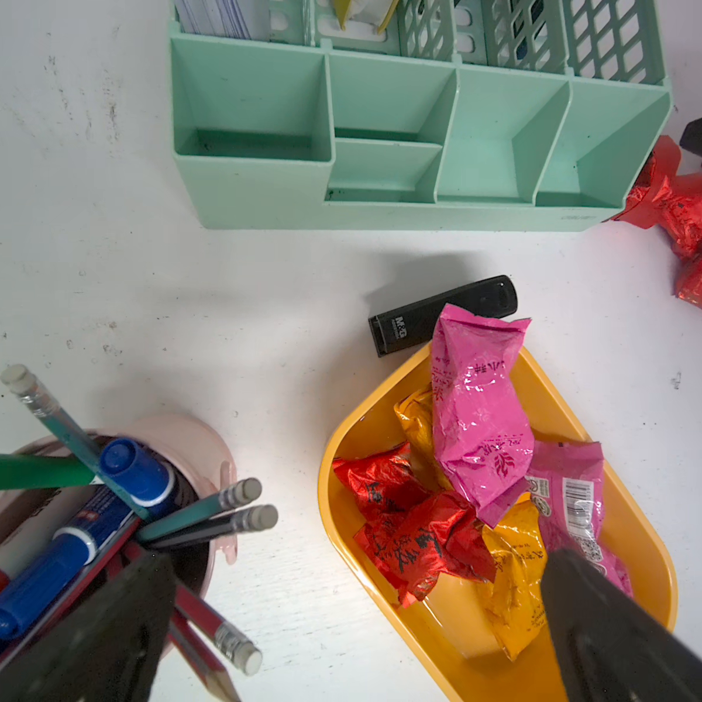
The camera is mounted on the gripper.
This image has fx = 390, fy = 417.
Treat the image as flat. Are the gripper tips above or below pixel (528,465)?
The gripper tips appear below pixel (528,465) in the image.

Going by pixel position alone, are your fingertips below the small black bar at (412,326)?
Yes.

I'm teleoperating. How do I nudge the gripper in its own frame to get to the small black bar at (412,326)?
In the gripper's frame, the offset from the fingertips to the small black bar at (412,326) is 1.4 inches to the right, 1.0 inches down and 7.4 inches forward.

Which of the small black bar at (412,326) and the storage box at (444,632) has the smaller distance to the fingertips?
Between the small black bar at (412,326) and the storage box at (444,632), the end effector is closest to the small black bar.

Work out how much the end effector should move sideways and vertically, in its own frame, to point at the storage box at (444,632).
To center the storage box at (444,632) on the tool axis, the gripper moves 2.4 inches to the right and 8.6 inches down.

